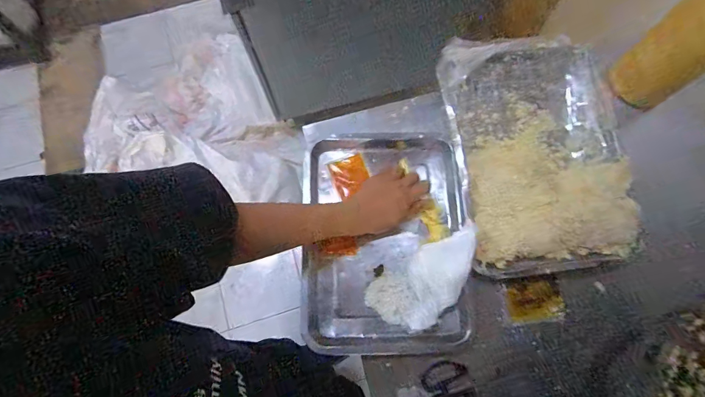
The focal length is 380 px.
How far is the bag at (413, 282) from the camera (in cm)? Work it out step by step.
Edges: (365, 303), (477, 231)
True size ≈ 20.2 cm
Apparent size = √((477 − 365)² + (303 − 231)²) = 133 px
Distance from the camera = focal length × true size / apparent size = 380 × 20.2 / 133 = 57.7 cm
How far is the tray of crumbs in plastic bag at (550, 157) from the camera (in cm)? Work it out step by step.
Edges: (519, 38), (562, 271)
True size ≈ 39.4 cm
Apparent size = √((562 − 519)² + (271 − 38)²) = 237 px
Distance from the camera = focal length × true size / apparent size = 380 × 39.4 / 237 = 63.2 cm
